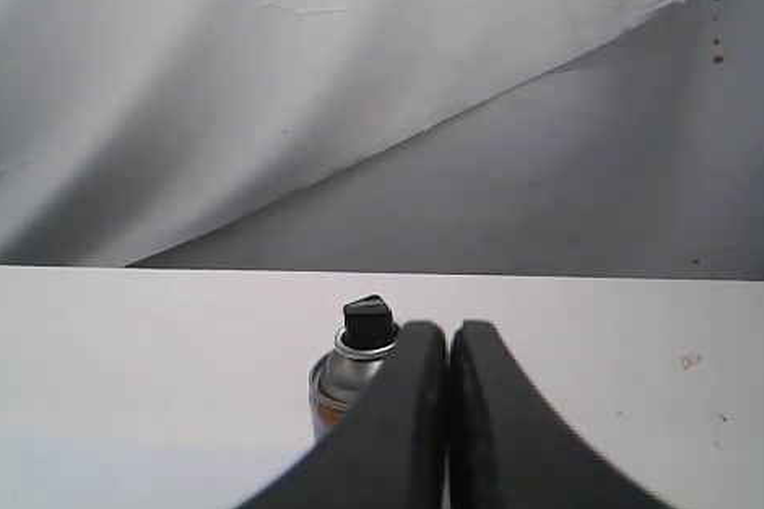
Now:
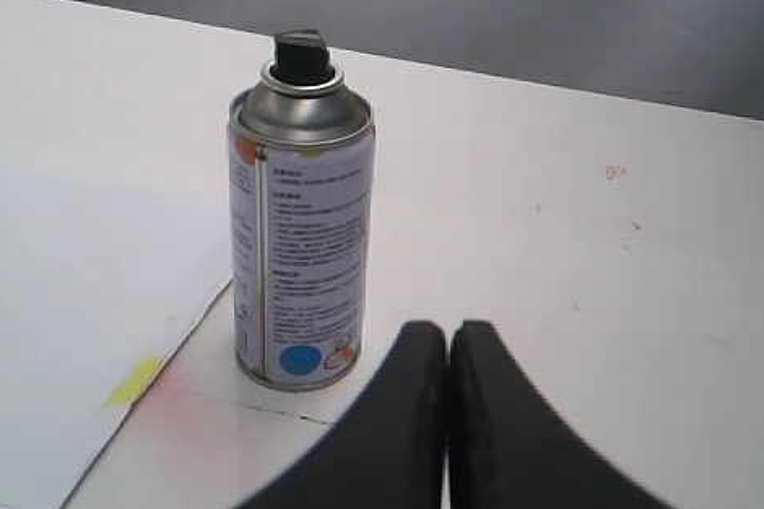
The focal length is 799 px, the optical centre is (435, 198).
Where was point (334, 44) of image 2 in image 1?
[404, 257]
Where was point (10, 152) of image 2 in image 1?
[122, 423]
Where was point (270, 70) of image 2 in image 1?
[342, 339]
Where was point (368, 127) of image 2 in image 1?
hidden
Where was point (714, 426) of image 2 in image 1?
out of view
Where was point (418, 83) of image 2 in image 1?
[485, 294]
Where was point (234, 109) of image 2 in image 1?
[314, 377]
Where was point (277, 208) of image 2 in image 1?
hidden
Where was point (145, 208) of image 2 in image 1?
[245, 464]
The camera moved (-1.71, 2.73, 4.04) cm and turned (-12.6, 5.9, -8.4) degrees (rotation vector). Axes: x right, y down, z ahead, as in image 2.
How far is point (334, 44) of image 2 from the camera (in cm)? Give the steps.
In image 1: (404, 257)
Lens distortion: small
Corrected for the turn = (404, 257) rotated by (12.6, -5.9, 8.4) degrees = (325, 69)
Shift in y = 69 − 44 = 25 px
Pixels from centre = 69 − 198 = -129 px
Depth = (focal length × move down − pixels from centre × move ahead) / shift = (799 × 2.73 − (-129) × 4.04) / 25 = (2181.27 − (-521.16)) / 25 = 2702.43 / 25 = 108.1 cm
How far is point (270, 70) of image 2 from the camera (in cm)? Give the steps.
In image 1: (342, 339)
Lens distortion: small
Corrected for the turn = (342, 339) rotated by (12.6, -5.9, 8.4) degrees = (252, 142)
Shift in y = 142 − 70 = 72 px
Pixels from centre = 142 − 198 = -56 px
Depth = (focal length × move down − pixels from centre × move ahead) / shift = (799 × 2.73 − (-56) × 4.04) / 72 = (2181.27 − (-226.24)) / 72 = 2407.51 / 72 = 33.4 cm
